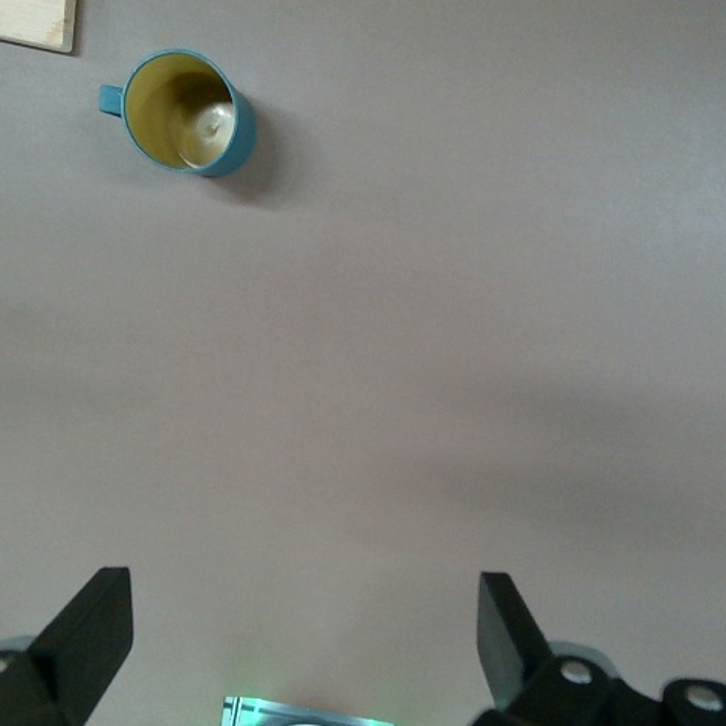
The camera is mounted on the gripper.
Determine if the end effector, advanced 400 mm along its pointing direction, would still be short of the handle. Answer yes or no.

no

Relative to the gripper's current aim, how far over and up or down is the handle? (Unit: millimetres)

left by 161 / up by 224

